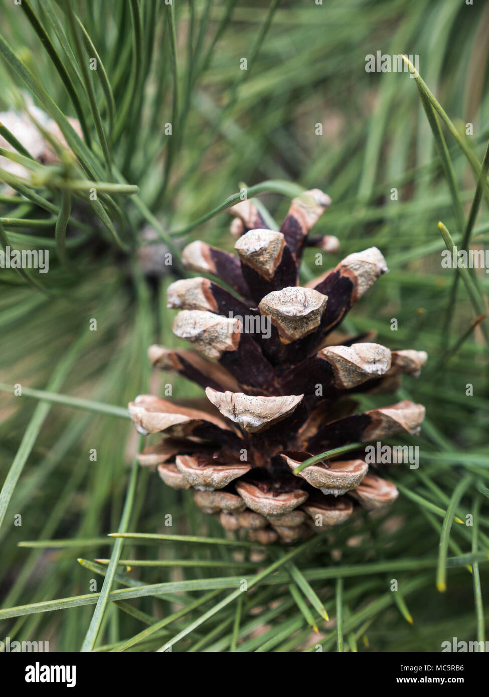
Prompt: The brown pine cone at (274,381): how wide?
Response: 4.8 centimeters

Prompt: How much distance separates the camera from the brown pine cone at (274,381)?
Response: 12.2 centimeters

